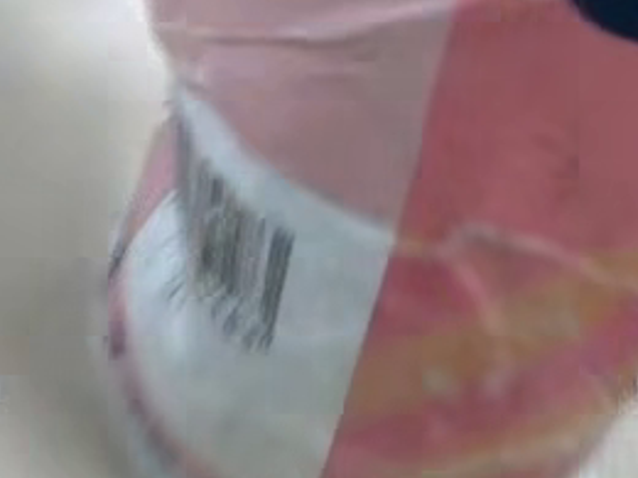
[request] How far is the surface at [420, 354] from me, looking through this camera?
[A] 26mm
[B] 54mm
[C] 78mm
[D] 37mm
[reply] C
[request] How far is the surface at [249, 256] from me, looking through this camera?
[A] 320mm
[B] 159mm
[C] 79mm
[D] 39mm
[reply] C
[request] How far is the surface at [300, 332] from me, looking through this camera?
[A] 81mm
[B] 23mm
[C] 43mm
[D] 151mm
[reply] A
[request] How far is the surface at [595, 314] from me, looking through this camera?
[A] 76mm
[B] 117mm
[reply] A
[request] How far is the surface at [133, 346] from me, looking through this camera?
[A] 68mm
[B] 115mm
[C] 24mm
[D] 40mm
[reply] B
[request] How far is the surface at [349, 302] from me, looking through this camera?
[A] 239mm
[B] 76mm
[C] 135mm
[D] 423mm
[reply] B
